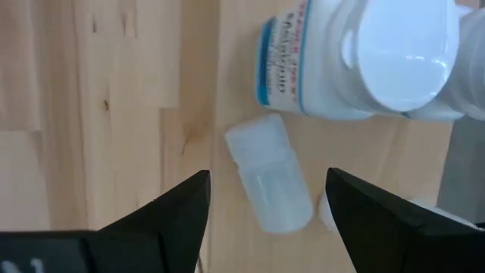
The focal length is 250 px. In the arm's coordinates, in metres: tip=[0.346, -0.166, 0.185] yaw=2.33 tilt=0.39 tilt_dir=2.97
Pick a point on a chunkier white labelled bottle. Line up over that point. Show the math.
Chunkier white labelled bottle: pixel (356, 56)
Where the gripper would land: (202, 133)
Error right in the image ~ 0.015 m
Error up in the image ~ 0.048 m
Image right, in the arm's axes = (cos(yaw), sin(yaw)) = (cos(2.33), sin(2.33)) = (-0.688, 0.725)
Image up, in the arm's axes = (-sin(yaw), cos(yaw)) = (-0.725, -0.688)
Move = error right * image right + error up * image up = 0.015 * (-0.688, 0.725) + 0.048 * (-0.725, -0.688) = (-0.045, -0.022) m
Goal = tip + move = (0.346, -0.166) + (-0.045, -0.022) = (0.301, -0.188) m
Length of the move = sqrt((-0.045)**2 + (-0.022)**2) = 0.050 m
Already lined up (within 0.02 m)? 0.050 >= 0.02, so no
